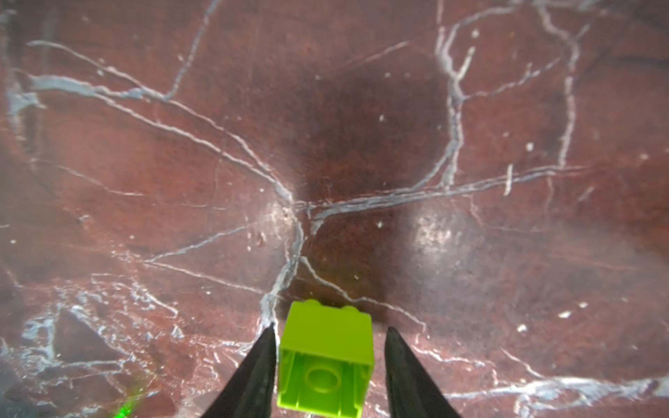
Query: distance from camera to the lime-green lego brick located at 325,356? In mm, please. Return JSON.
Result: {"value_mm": 78}
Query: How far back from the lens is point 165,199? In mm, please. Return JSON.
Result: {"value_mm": 89}
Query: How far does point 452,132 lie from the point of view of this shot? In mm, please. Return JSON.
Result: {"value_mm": 70}
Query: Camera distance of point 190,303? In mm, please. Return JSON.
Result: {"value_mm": 108}
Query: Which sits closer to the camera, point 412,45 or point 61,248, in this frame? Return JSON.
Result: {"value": "point 412,45"}
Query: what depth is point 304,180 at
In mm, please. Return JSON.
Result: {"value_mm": 81}
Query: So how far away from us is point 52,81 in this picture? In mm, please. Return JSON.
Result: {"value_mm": 77}
